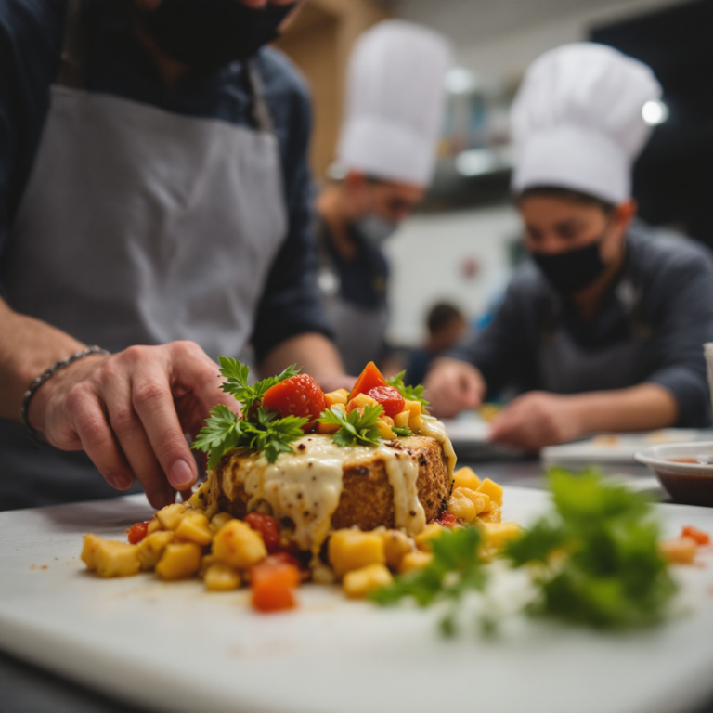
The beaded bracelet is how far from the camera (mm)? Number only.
787
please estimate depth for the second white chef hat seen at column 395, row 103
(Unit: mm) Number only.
1702
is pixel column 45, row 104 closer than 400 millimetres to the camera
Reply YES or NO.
NO.
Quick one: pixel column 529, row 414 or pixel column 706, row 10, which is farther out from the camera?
pixel column 706, row 10
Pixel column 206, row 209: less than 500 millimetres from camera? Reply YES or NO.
NO.
